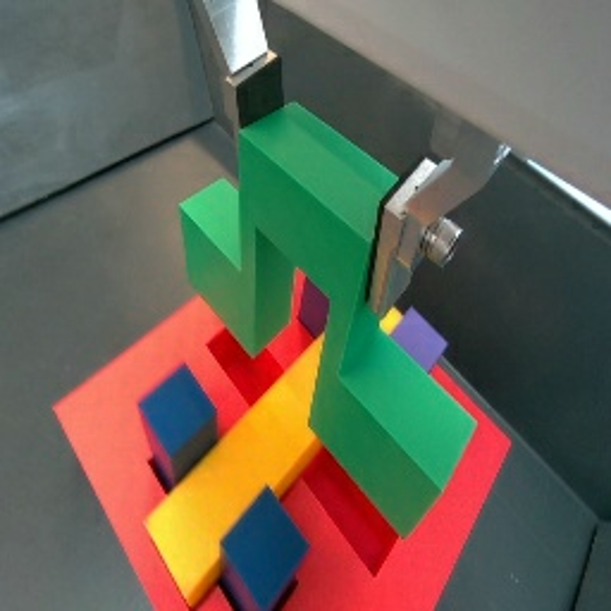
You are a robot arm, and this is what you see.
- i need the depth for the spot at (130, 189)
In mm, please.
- It's roughly 422 mm from the lens.
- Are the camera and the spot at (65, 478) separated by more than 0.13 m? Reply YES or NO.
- YES
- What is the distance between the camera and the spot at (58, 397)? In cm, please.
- Maybe 29.8 cm.
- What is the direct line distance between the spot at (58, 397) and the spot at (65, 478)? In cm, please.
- Roughly 5.3 cm.
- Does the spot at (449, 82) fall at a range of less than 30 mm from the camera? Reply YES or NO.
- NO
